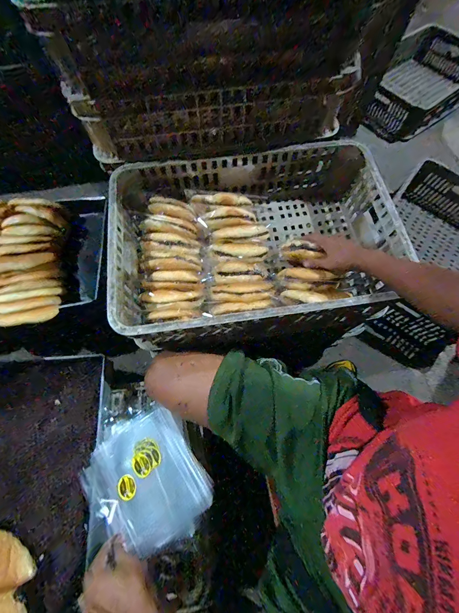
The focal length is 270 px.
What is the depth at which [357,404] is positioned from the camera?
439 millimetres

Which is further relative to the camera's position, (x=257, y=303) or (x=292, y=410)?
(x=257, y=303)

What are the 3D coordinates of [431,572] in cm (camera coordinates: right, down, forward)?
(13.8, 18.2, 18.4)

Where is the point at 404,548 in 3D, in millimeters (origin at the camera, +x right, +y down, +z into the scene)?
(138, 191, 213)

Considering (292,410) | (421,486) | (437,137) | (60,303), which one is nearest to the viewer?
(421,486)

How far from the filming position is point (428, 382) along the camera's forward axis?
0.818 m

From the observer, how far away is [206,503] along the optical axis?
0.496 meters

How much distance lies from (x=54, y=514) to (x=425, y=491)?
24.01 inches

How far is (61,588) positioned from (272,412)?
0.459 meters

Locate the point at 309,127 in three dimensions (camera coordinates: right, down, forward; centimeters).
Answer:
(18.7, -41.8, 63.0)

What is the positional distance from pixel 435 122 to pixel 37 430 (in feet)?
5.933

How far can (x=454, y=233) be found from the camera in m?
1.031

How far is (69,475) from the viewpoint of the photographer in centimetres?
53.9

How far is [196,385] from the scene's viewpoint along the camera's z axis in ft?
1.688

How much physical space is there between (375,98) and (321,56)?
2.899ft

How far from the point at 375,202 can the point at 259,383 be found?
0.487m

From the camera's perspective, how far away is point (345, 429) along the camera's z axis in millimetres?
427

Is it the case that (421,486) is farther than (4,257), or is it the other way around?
(4,257)

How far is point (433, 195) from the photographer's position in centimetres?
104.0

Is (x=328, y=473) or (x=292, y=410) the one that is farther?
(x=292, y=410)

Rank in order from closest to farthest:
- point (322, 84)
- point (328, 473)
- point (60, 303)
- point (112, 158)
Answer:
point (328, 473) → point (322, 84) → point (112, 158) → point (60, 303)

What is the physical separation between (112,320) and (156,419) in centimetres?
22.8

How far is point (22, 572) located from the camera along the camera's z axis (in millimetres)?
437
